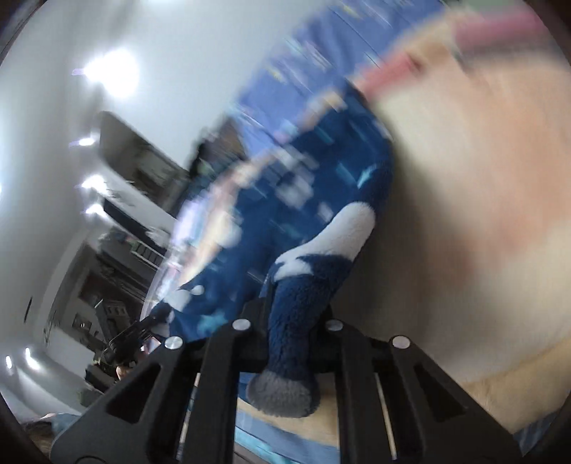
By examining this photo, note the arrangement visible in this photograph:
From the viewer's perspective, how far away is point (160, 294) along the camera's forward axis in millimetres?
893

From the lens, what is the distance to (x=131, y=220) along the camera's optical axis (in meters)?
2.967

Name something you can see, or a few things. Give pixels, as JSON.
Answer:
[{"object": "garment", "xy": [321, 171]}]

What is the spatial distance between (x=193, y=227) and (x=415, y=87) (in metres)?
1.076

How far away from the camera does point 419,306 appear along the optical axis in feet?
0.414

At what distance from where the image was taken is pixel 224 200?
1.004m

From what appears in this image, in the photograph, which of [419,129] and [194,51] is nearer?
[419,129]

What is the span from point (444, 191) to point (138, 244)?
434.0 cm

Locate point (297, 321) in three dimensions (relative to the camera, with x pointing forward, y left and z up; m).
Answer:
(0.076, -0.004, -0.035)

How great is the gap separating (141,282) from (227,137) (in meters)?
3.621

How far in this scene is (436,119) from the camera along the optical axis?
18.1cm

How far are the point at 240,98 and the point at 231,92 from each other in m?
0.150

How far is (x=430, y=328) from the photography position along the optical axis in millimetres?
111

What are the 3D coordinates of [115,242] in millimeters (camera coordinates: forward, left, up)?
(3267, 3279, -276)

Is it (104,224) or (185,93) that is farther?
(104,224)

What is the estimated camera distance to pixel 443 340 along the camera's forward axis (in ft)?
0.324

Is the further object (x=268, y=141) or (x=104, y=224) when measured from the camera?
(x=104, y=224)

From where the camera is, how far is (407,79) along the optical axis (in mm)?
319
